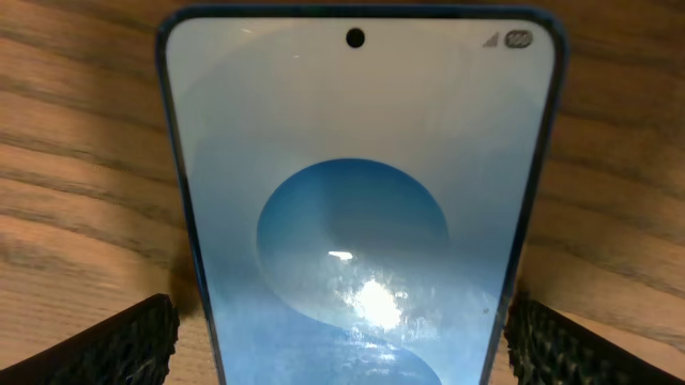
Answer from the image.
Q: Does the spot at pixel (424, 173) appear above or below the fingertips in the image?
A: above
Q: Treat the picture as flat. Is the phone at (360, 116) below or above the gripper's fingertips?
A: above
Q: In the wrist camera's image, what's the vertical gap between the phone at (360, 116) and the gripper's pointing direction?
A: 5.5 cm up
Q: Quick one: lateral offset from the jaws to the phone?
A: 0.4 cm to the right
